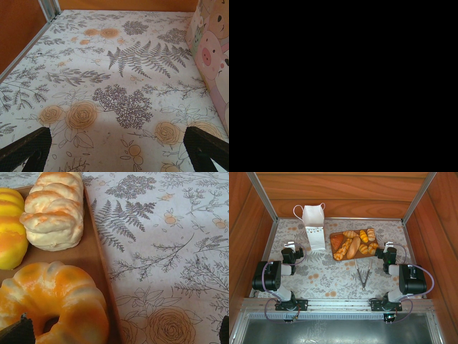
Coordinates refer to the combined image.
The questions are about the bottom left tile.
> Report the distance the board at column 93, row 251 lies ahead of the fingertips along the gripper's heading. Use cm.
11.9 cm
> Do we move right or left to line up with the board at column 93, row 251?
left
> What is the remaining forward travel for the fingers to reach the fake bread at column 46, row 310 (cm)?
4.4 cm
